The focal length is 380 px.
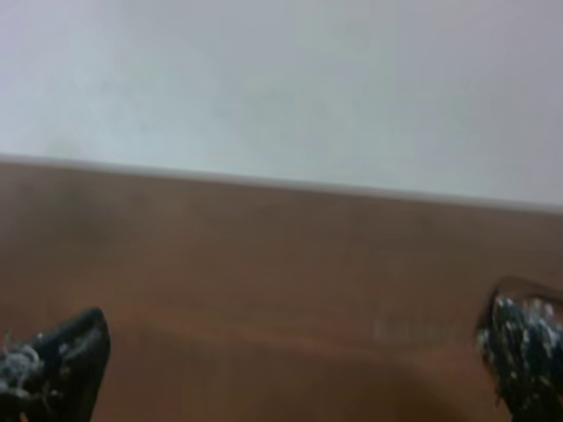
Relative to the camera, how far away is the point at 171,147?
65.8 centimetres

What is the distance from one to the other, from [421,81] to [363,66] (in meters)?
0.087

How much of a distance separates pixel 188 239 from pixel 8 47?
471 millimetres

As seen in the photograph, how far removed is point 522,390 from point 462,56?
0.538 m

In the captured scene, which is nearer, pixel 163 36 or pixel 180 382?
pixel 180 382

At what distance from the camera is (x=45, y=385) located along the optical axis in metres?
0.073

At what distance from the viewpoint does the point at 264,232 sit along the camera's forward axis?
0.502 meters

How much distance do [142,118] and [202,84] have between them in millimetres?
126

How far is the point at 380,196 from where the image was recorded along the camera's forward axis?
1.979 feet

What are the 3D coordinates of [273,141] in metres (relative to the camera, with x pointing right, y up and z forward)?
(-0.012, 0.114, 0.620)

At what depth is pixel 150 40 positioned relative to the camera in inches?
22.89

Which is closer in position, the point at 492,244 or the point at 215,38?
the point at 492,244

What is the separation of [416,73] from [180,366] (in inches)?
18.85

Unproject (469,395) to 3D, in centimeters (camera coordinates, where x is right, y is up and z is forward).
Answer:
(14.7, -14.5, 29.3)

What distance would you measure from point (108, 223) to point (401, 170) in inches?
17.37

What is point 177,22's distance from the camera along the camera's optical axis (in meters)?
0.562

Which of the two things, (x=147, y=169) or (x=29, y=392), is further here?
(x=147, y=169)

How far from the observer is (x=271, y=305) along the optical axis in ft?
1.253

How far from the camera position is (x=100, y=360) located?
0.092 metres

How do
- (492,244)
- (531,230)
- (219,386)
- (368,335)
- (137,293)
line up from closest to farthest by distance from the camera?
(219,386) < (368,335) < (137,293) < (492,244) < (531,230)

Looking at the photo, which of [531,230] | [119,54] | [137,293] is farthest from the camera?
[119,54]

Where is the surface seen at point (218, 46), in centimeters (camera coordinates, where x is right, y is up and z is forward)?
(-9.3, 24.5, 56.6)

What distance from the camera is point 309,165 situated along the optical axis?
0.629m
